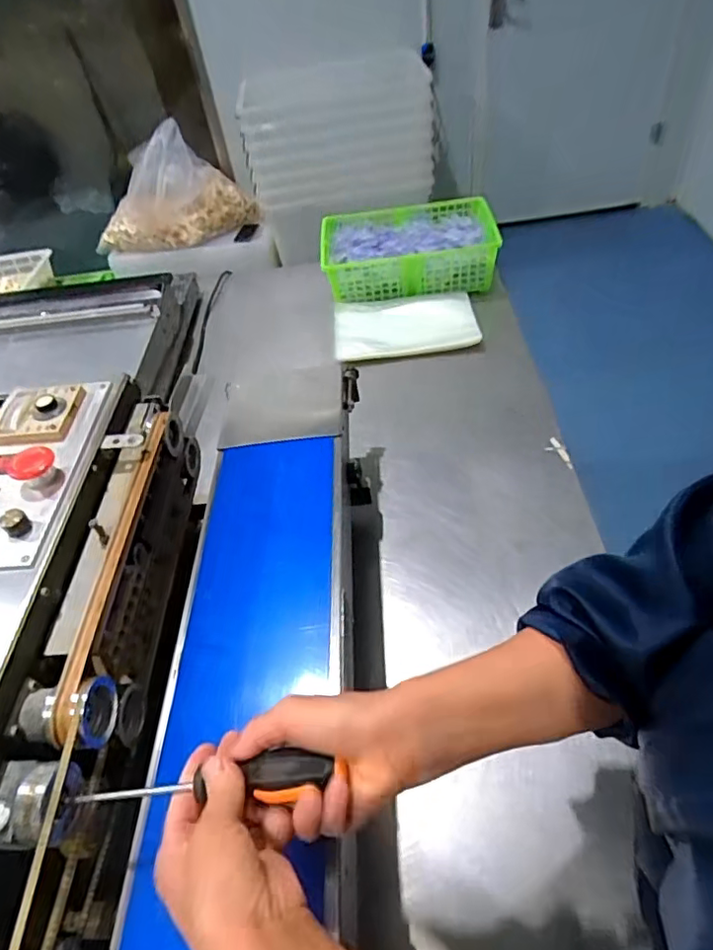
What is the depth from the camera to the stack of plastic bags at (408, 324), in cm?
107.2
